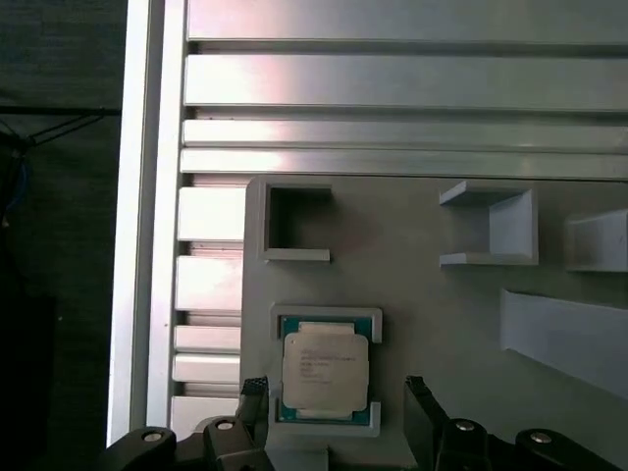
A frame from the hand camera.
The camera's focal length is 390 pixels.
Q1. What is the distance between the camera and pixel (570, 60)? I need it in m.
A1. Around 0.22 m.

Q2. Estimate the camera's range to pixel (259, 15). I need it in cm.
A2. Around 23 cm.

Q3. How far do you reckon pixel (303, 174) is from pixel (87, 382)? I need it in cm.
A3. Around 111 cm.

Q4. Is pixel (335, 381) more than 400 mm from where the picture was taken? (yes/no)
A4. No.

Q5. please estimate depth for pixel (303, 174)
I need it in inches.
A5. Around 9 in.

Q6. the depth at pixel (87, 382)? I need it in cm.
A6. Around 105 cm.

